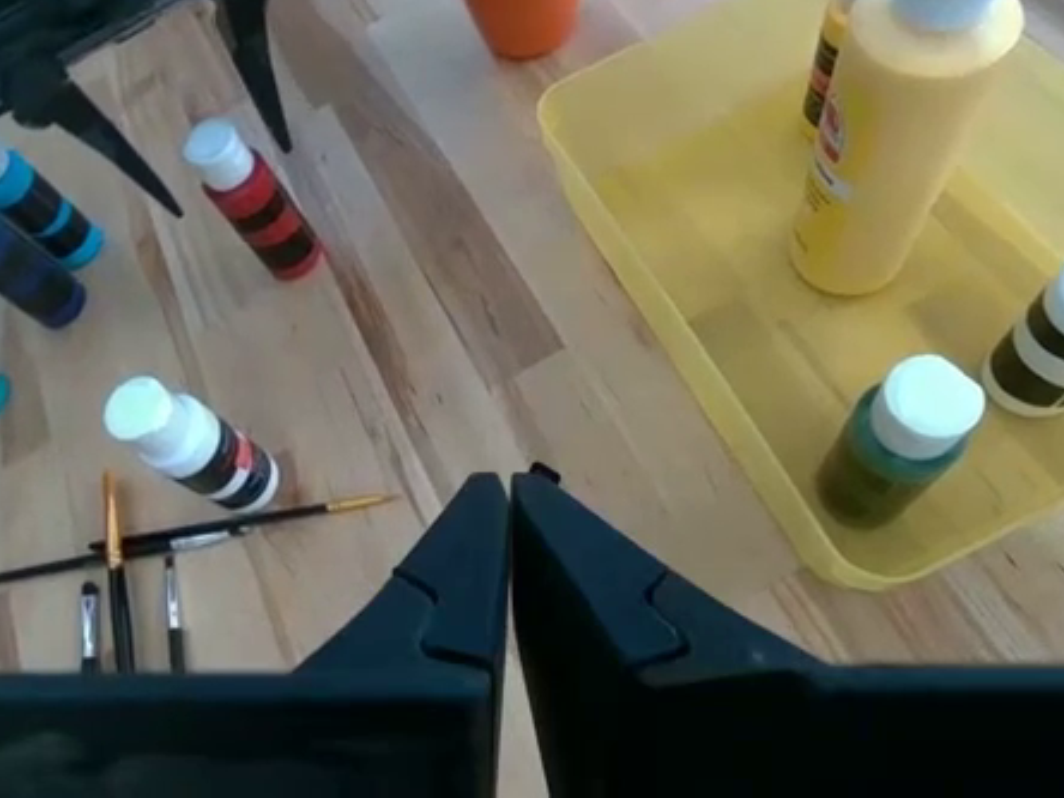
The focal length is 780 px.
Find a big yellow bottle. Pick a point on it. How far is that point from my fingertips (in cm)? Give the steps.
Where the fingertips would meet: pixel (518, 501), depth: about 10.9 cm
Big yellow bottle: pixel (935, 20), depth: about 23.2 cm
Forward = object depth - fingertip depth = 23.2 - 10.9 = 12.3 cm
Right of the fingertips: about 13.8 cm
Down from the fingertips: about -12.3 cm
Straight-line distance = sqrt(forward^2 + right^2 + down^2) = sqrt(12.3^2 + 13.8^2 + (-12.3)^2) = 22.2 cm
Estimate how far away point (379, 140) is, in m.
0.468
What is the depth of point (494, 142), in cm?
44.6
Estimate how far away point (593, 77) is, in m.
0.367
